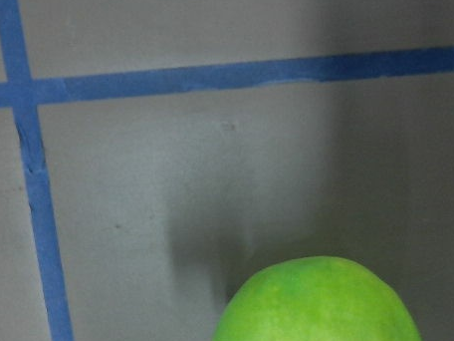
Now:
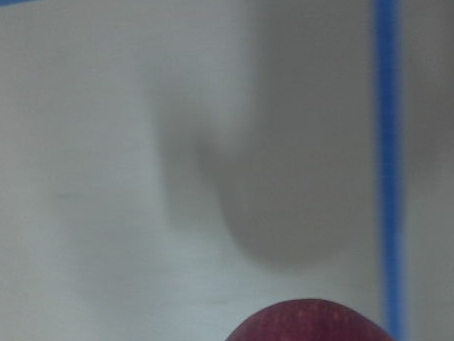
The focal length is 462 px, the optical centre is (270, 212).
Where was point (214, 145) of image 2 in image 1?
out of view
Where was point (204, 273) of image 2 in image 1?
out of view
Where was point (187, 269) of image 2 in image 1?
out of view
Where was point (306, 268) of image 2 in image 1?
out of view
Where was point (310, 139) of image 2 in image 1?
out of view
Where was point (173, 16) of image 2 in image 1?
out of view
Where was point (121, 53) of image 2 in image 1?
out of view
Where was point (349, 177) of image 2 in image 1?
out of view
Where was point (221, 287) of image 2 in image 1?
out of view
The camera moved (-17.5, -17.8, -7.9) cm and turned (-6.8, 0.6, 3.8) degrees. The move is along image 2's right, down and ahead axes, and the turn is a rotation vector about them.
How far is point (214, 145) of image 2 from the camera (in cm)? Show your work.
In image 1: out of view, so can't triangulate
Depth by eye ≈ 20.5 cm
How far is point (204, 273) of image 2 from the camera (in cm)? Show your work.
In image 1: out of view, so can't triangulate
Depth by eye ≈ 22.6 cm
